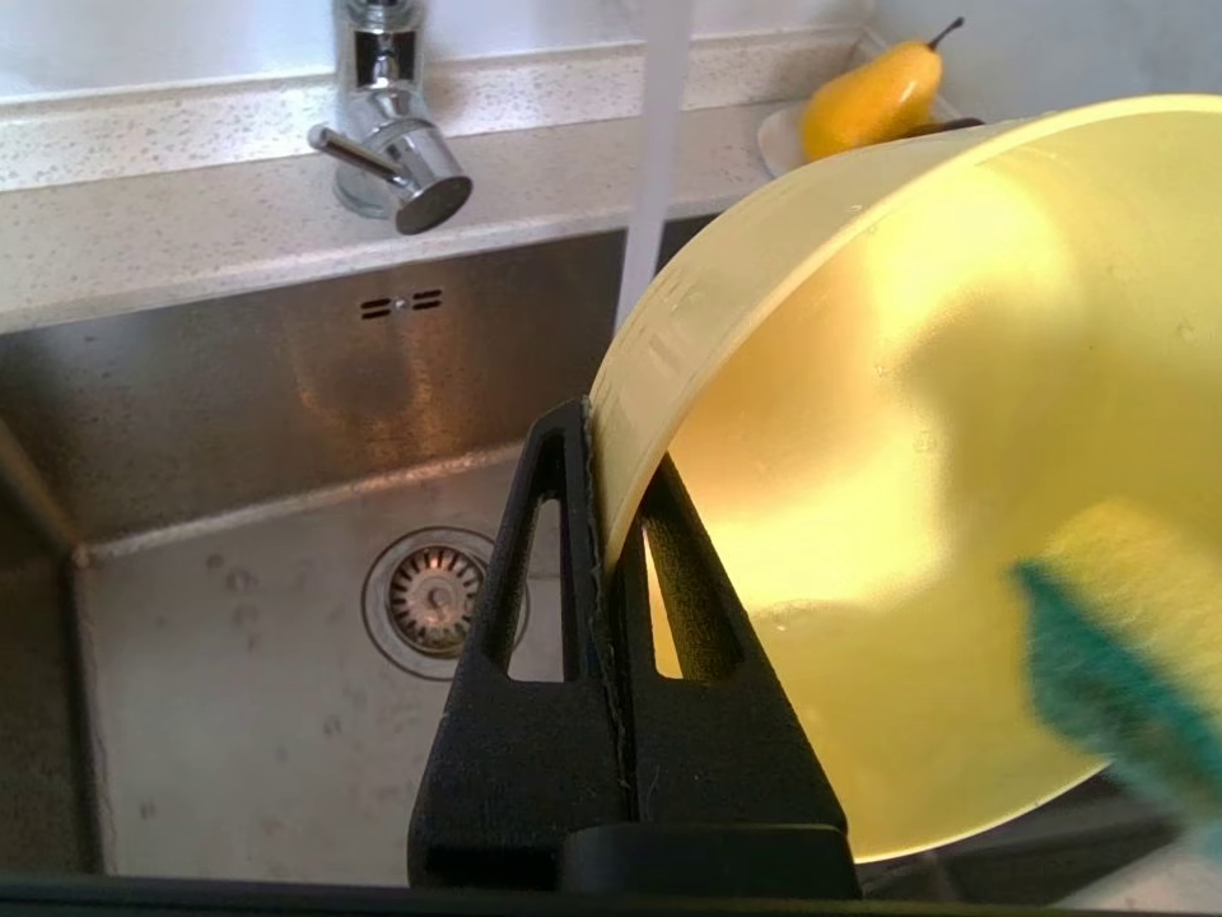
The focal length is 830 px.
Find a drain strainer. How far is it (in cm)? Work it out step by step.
Position in the image: (423, 583)
Edges: (401, 666), (439, 528)
Size in pixels = √((439 − 401)² + (666 − 528)²) = 143 px
True size ≈ 10.0 cm
Distance from the camera = focal length × true size / size in pixels = 830 × 10.0 / 143 = 58.0 cm
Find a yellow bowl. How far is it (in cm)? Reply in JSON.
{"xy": [978, 335], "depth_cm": 17.0}
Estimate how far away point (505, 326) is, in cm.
52.2
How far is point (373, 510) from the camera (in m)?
0.585
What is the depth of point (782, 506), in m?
0.187
